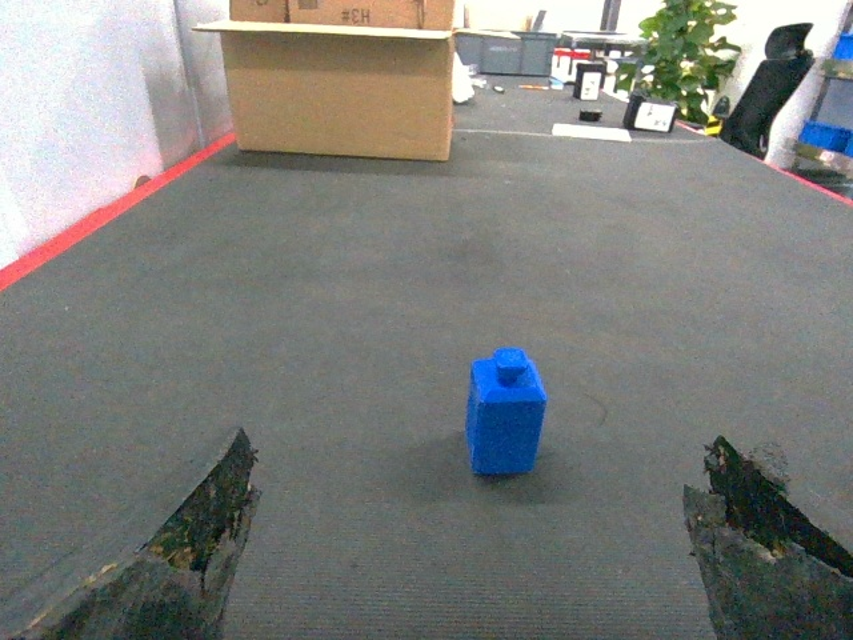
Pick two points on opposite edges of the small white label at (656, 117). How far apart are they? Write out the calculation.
Actual size ≈ 10.3 cm
Edges: (637, 115), (672, 119)
Size in the image = √((672 − 637)² + (119 − 115)²) = 35 px
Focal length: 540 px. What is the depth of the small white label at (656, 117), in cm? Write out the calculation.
Depth = focal length × actual size ÷ size in the image = 540 × 10.3 ÷ 35 = 158.9 cm
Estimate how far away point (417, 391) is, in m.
0.470
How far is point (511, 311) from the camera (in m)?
0.601
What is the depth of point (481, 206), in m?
0.918
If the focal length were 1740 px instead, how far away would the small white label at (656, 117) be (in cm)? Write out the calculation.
Depth = focal length × actual size ÷ size in the image = 1740 × 10.3 ÷ 35 = 512.1 cm
